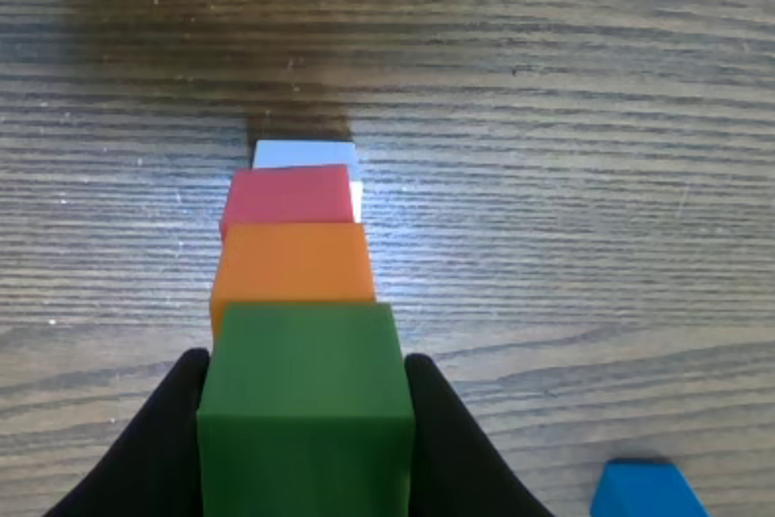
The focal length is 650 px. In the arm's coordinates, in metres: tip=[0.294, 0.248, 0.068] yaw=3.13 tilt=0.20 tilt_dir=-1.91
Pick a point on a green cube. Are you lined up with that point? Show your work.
Green cube: pixel (304, 401)
Where the gripper would land: (309, 381)
Offset right in the image: about 0.000 m
Offset up in the image: about 0.009 m (measured in the arm's xy plane; from this camera angle, the point appears below the landing spot)
Image right, in the arm's axes = (cos(yaw), sin(yaw)) = (cos(3.13), sin(3.13)) = (-1.000, 0.012)
Image up, in the arm's axes = (-sin(yaw), cos(yaw)) = (-0.012, -1.000)
Move = offset right * image right + offset up * image up = 0.000 * (-1.000, 0.012) + 0.009 * (-0.012, -1.000) = (0.000, -0.009) m
Goal = tip + move = (0.294, 0.248) + (0.000, -0.009) = (0.294, 0.239) m
Distance to move = sqrt(0.000^2 + (-0.009)^2) = 0.009 m
Lined up (within 0.02 m)? 0.009 < 0.02, so yes
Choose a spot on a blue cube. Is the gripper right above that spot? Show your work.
Blue cube: pixel (653, 498)
Where the gripper would land: (309, 381)
Offset right in the image: about 0.109 m
Offset up in the image: about -0.114 m
Image right, in the arm's axes = (cos(yaw), sin(yaw)) = (cos(3.13), sin(3.13)) = (-1.000, 0.012)
Image up, in the arm's axes = (-sin(yaw), cos(yaw)) = (-0.012, -1.000)
Move = offset right * image right + offset up * image up = 0.109 * (-1.000, 0.012) + (-0.114) * (-0.012, -1.000) = (-0.108, 0.115) m
Goal = tip + move = (0.294, 0.248) + (-0.108, 0.115) = (0.186, 0.363) m
Distance to move = sqrt((-0.108)^2 + 0.115^2) = 0.158 m
Lined up (within 0.02 m)? 0.158 >= 0.02, so no
